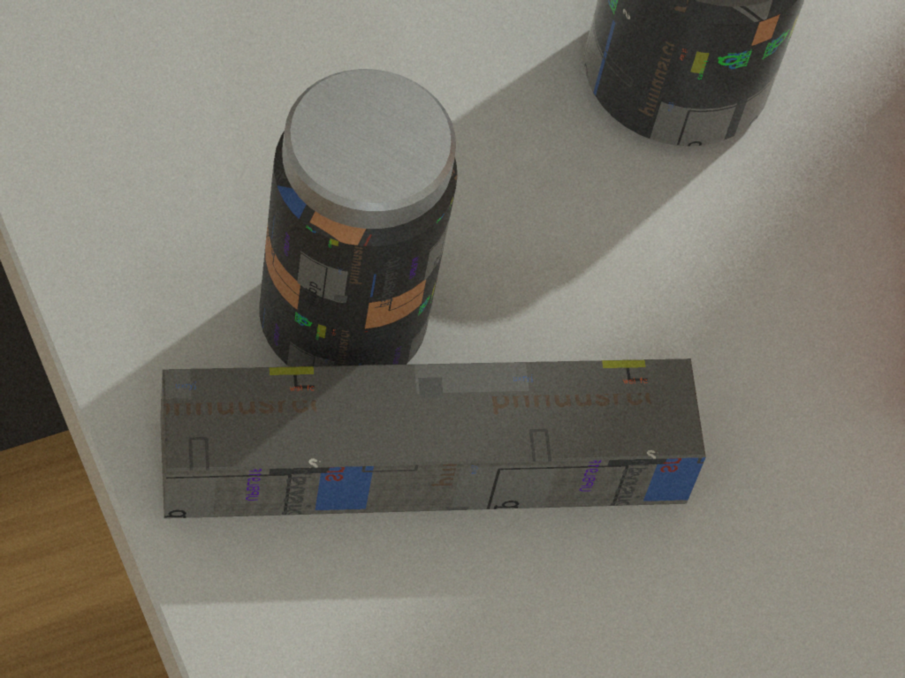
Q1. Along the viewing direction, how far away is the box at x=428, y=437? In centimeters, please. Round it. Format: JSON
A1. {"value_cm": 95}

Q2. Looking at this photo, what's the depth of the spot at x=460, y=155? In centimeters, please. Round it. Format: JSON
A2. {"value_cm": 106}

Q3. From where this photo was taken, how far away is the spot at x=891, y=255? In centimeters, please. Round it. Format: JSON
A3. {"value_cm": 106}

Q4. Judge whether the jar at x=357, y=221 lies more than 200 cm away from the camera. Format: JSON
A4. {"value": false}

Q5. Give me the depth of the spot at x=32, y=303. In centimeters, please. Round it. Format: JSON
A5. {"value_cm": 101}

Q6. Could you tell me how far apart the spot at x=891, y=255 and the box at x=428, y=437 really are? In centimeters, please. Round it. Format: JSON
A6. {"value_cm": 22}

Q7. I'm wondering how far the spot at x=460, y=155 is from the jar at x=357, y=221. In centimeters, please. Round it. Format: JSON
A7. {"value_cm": 17}

